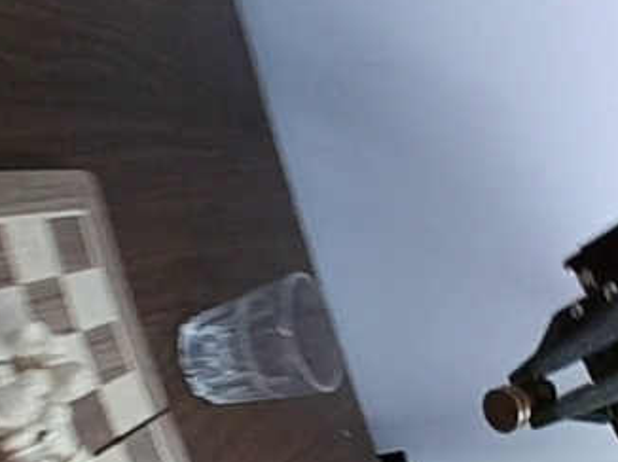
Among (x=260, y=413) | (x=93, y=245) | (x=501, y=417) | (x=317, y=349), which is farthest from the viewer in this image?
(x=260, y=413)

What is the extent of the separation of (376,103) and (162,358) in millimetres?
448

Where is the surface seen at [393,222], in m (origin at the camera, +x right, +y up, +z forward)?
(0.099, 0.010, 0.745)

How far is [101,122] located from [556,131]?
496 mm

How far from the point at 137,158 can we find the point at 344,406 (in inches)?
14.25

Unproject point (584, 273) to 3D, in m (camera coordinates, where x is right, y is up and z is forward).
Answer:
(0.127, -0.020, 0.275)

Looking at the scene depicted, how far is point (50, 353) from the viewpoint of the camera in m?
0.255

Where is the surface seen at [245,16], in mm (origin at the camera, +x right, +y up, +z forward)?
(-87, 277, 798)

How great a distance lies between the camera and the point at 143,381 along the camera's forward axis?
0.345 m

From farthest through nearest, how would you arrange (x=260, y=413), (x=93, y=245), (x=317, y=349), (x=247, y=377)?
(x=260, y=413), (x=317, y=349), (x=247, y=377), (x=93, y=245)

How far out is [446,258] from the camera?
726 millimetres

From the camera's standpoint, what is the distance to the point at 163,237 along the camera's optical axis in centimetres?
45.5

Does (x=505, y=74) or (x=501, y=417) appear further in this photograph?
(x=505, y=74)

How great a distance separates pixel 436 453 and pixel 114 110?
0.562 metres

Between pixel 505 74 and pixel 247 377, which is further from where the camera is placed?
pixel 505 74

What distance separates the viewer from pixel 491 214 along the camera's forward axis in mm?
707

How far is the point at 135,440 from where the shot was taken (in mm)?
322

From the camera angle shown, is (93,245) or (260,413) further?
(260,413)

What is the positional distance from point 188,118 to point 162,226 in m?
0.122

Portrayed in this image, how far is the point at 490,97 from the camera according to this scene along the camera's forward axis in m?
0.702

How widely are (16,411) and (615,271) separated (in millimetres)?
253

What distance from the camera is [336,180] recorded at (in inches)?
30.11

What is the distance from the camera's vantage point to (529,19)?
681mm
